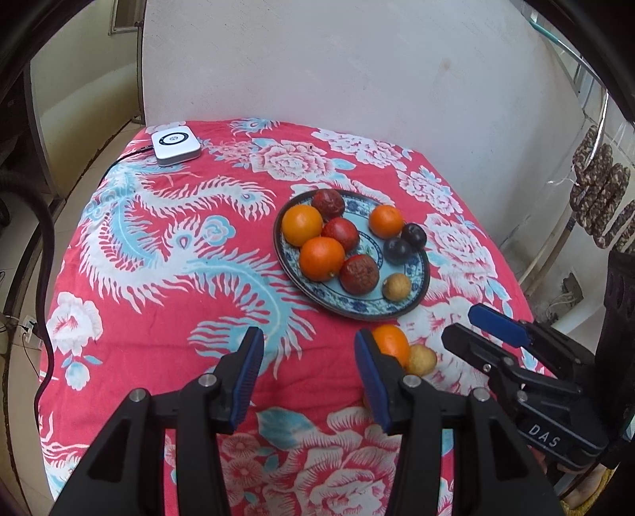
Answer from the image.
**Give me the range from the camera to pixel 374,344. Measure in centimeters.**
10.2 cm.

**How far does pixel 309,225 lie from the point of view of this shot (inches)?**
7.3 in.

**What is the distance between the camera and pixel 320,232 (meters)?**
0.192 m.

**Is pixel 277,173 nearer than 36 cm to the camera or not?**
Yep.

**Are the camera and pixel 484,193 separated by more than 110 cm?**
Nope.

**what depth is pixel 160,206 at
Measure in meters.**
0.204 m.

